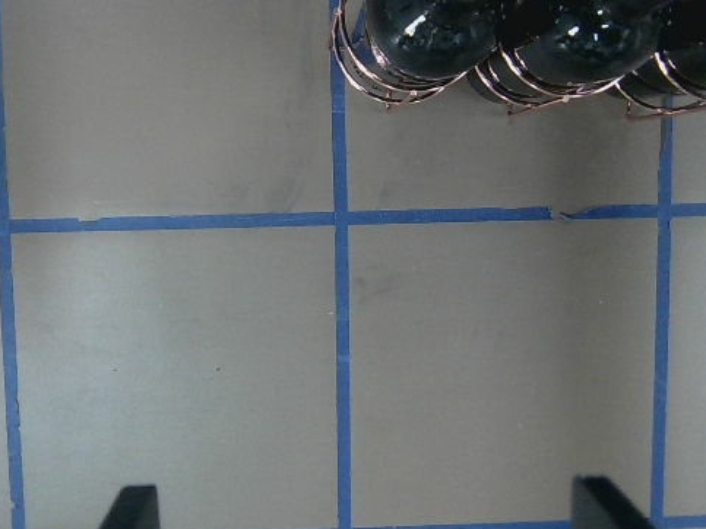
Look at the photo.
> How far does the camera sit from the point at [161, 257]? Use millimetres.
It's 484 millimetres away.
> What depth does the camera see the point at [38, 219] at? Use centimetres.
47.4 centimetres, roughly.
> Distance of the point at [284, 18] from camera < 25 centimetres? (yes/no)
no
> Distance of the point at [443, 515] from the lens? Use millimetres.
Maybe 521 millimetres.
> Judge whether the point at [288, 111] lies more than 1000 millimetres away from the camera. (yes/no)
no
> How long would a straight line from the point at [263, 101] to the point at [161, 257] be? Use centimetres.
Looks like 13.5 centimetres.
